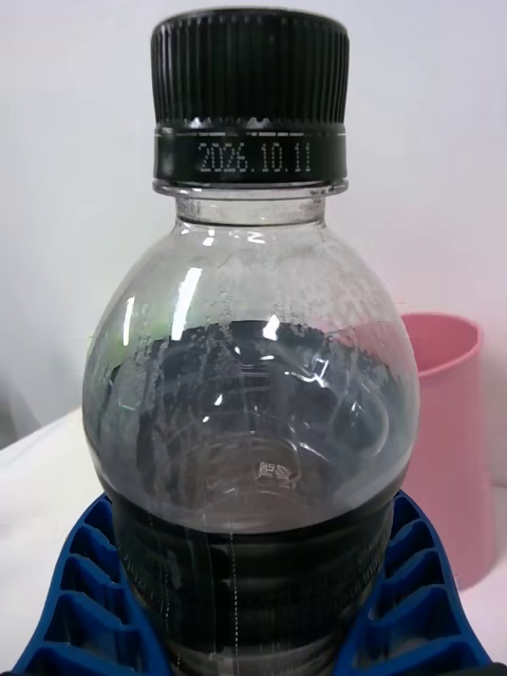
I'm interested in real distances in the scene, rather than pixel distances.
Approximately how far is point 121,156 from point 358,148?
0.402 meters

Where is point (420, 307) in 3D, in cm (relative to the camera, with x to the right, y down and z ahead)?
(18.6, -3.6, 44.8)

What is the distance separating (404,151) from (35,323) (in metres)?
1.048

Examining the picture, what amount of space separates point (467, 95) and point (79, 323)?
0.861 m

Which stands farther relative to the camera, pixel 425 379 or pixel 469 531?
pixel 469 531

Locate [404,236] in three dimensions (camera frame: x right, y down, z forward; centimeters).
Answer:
(16.1, -11.0, 43.2)

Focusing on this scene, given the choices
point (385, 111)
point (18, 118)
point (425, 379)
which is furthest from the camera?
point (18, 118)

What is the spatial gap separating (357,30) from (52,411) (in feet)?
4.204

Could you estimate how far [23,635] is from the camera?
449mm

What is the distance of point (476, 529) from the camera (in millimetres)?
347

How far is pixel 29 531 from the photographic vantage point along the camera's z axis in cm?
63.3

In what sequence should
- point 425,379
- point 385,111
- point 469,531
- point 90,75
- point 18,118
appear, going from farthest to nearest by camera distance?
1. point 18,118
2. point 90,75
3. point 385,111
4. point 469,531
5. point 425,379

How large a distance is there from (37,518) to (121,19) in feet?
2.457

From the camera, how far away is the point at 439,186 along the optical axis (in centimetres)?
39.3

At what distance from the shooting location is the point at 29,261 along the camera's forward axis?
3.313ft

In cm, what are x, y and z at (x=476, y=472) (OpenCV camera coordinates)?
(18.9, 10.9, 34.1)

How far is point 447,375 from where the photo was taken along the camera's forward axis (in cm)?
30.0

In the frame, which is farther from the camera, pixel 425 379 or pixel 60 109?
pixel 60 109

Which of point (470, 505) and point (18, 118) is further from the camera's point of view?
point (18, 118)

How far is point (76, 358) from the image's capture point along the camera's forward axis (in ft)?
3.445

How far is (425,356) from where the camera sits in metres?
0.431

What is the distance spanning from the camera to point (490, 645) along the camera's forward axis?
1.052ft

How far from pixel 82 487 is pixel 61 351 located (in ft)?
1.581
